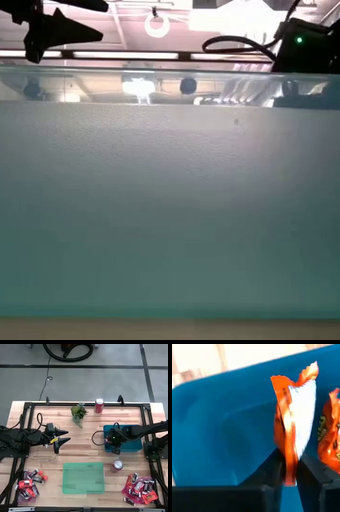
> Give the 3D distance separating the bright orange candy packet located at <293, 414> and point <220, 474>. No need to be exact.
approximately 9 centimeters
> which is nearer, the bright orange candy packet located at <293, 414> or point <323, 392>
the bright orange candy packet located at <293, 414>
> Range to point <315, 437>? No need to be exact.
approximately 14 centimeters
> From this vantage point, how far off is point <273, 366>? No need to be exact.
approximately 8 centimeters
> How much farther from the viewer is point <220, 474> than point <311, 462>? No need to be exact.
approximately 5 centimeters
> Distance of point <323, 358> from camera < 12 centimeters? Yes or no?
yes
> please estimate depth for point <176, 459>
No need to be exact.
approximately 9 centimeters
